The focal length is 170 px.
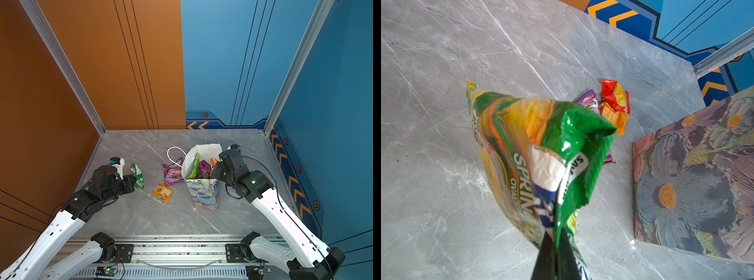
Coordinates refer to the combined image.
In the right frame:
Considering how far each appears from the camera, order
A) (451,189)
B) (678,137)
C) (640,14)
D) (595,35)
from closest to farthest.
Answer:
(451,189), (678,137), (595,35), (640,14)

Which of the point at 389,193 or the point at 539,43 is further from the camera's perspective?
the point at 539,43

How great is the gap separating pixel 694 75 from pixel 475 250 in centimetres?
90.8

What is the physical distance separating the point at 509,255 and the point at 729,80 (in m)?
0.94

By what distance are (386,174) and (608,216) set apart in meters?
0.37

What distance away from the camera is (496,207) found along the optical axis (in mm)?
264

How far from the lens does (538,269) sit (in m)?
0.07

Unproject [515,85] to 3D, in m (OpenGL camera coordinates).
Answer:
(-0.106, 0.105, -0.344)

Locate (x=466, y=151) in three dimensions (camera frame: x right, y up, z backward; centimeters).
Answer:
(-16.4, -1.7, -26.7)

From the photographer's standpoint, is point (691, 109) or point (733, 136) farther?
point (691, 109)

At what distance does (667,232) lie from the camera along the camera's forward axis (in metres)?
0.29

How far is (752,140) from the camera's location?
0.699 ft

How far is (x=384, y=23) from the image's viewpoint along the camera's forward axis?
0.864ft

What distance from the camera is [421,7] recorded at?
29.8 centimetres

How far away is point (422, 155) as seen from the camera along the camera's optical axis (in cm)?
23.8

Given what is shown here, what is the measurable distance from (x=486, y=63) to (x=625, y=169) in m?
0.37

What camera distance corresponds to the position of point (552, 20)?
0.45m

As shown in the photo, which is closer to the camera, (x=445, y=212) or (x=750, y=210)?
(x=750, y=210)

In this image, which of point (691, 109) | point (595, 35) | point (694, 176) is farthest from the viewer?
point (691, 109)

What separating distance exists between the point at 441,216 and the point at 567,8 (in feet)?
1.82

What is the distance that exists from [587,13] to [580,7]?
0.094 feet

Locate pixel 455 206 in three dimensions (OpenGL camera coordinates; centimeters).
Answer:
(-16.4, -9.1, -24.0)

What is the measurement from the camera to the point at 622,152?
0.43 meters
